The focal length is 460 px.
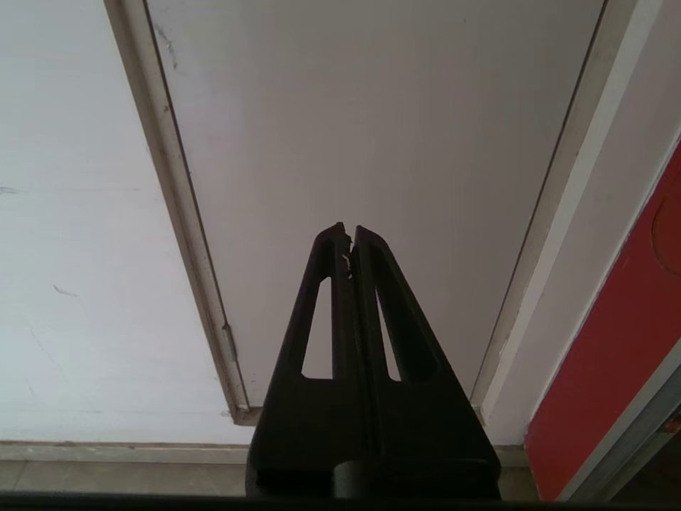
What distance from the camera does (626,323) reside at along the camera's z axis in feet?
3.341

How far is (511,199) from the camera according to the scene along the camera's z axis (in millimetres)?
981

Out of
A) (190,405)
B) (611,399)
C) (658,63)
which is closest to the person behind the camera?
(658,63)

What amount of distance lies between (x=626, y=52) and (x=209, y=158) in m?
0.736

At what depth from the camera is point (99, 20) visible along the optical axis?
2.289 feet

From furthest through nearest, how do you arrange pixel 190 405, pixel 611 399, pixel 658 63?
1. pixel 190 405
2. pixel 611 399
3. pixel 658 63

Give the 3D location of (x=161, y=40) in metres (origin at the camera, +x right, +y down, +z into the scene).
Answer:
(-0.297, -0.356, 0.746)

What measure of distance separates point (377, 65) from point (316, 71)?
0.334 ft

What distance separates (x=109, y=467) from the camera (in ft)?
5.301

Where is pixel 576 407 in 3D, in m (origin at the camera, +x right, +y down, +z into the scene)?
(0.619, 0.400, 1.246)

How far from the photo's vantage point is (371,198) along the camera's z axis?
96.2 centimetres

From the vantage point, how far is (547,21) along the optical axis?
0.749 m

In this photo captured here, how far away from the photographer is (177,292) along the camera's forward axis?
1084 mm

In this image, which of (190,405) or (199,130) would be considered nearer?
(199,130)

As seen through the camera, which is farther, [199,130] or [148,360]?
[148,360]

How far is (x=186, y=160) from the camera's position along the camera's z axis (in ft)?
2.924

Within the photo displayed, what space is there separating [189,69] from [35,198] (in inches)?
17.94

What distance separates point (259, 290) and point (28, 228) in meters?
0.539

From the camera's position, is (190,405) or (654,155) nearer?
(654,155)

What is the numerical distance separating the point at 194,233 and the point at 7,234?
42.5 cm

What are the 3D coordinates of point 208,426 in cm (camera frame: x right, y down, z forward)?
(-44.2, 56.9, 149.8)

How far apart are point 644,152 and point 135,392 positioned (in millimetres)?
1411

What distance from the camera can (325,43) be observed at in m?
0.756
